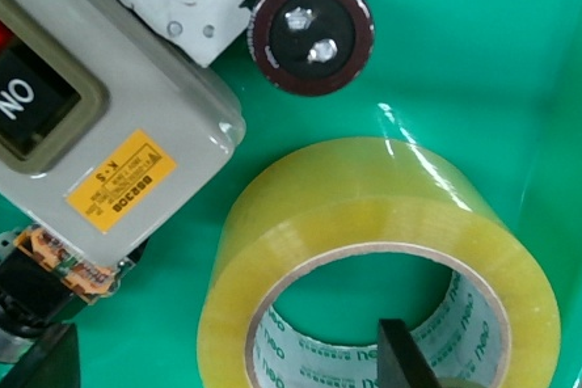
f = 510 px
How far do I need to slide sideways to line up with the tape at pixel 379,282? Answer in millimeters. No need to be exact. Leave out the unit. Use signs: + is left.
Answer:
-57
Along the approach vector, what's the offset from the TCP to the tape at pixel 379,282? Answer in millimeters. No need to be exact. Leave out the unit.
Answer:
38
